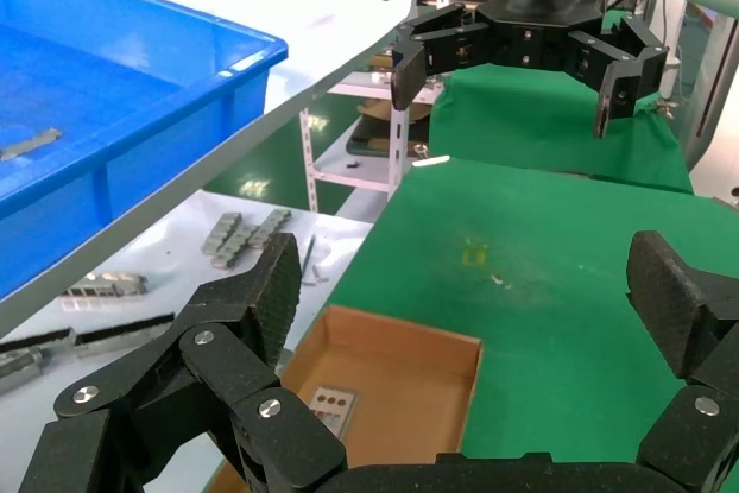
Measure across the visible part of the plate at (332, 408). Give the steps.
Physical size: about 4.6 cm
Edges: (310, 400), (350, 416)
Size in the image = sqrt((350 - 310)^2 + (416 - 400)^2) = 43 px
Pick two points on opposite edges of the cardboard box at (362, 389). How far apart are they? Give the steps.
Physical size: about 19.3 cm
Edges: (284, 370), (467, 415)
Size in the image = sqrt((467 - 284)^2 + (415 - 370)^2) = 188 px
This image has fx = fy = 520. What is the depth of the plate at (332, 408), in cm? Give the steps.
Distance from the camera = focal length * physical size / size in the image = 520 * 4.6 / 43 = 55.6 cm
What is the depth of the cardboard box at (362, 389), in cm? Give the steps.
Distance from the camera = focal length * physical size / size in the image = 520 * 19.3 / 188 = 53.4 cm
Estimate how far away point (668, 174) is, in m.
1.34
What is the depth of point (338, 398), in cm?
53.2
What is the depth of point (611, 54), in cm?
27.2
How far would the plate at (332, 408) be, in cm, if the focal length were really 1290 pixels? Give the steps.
Distance from the camera = focal length * physical size / size in the image = 1290 * 4.6 / 43 = 138.0 cm
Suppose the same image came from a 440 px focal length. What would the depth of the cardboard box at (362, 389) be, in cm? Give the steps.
Distance from the camera = focal length * physical size / size in the image = 440 * 19.3 / 188 = 45.2 cm
